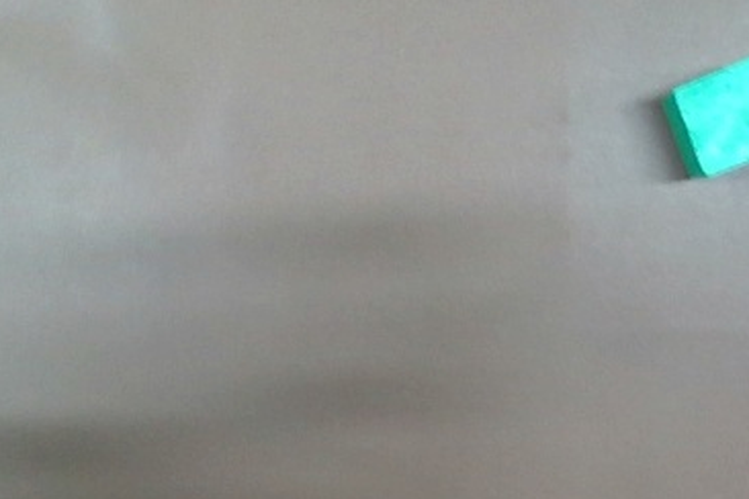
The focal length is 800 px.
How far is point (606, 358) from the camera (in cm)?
48.3
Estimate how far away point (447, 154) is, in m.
0.472
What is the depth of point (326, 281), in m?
0.499
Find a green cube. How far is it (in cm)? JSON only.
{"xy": [731, 119], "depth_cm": 39.8}
